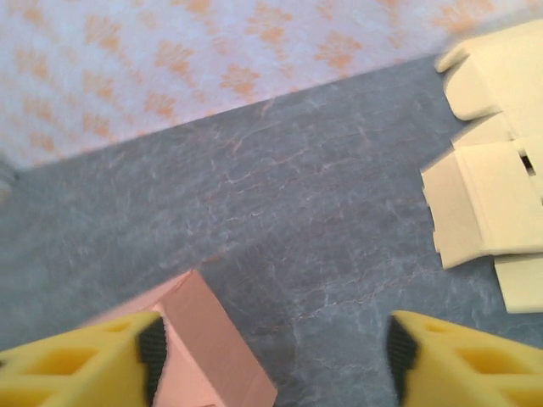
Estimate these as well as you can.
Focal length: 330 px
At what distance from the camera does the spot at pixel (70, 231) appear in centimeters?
49.1 cm

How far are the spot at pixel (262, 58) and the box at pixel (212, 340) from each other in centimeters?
37.0 cm

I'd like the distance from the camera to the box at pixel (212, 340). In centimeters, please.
19.9 cm

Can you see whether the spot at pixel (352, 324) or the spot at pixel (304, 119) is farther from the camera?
The spot at pixel (304, 119)

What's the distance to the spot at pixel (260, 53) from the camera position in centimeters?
43.9 cm

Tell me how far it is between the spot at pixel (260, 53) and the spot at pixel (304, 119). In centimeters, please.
10.5 cm

